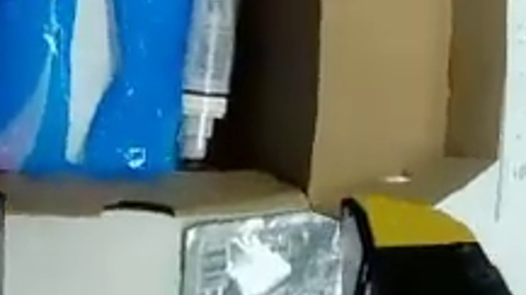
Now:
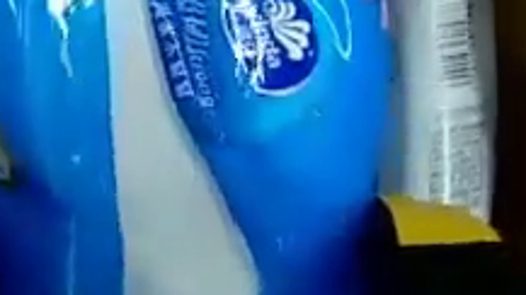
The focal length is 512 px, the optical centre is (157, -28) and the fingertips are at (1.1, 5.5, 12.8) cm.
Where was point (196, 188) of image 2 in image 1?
[104, 3]
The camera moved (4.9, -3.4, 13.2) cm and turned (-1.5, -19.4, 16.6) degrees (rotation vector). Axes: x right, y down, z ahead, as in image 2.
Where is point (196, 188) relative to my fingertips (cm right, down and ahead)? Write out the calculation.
Match in image 1: (104, 3)
Lens distortion: large, but it mostly cancels out here
With the camera's turn undone = (104, 3) rotated by (1.5, 19.4, -16.6) degrees = (287, -21)
Parallax in y = -21 − 188 = -209 px
Pixels from centre = -21 − (-28) = 7 px
Depth = (focal length × move down − pixels from centre × move ahead) ÷ parallax = (512 × (-3.4) − 7 × 13.2) ÷ (-209) = (-1740.8 − 92.4) ÷ (-209) = -1833.2 ÷ (-209) = 8.8 cm
Right of the camera ≈ 0.7 cm
Down from the camera ≈ 4.0 cm
From the fingertips = (right, down, depth) − fingertips = (0.7, 4.0, 8.8) − (1.1, 5.5, 12.8) = (-0.4, -1.5, -4.0) cm
Between the fingers? maybe
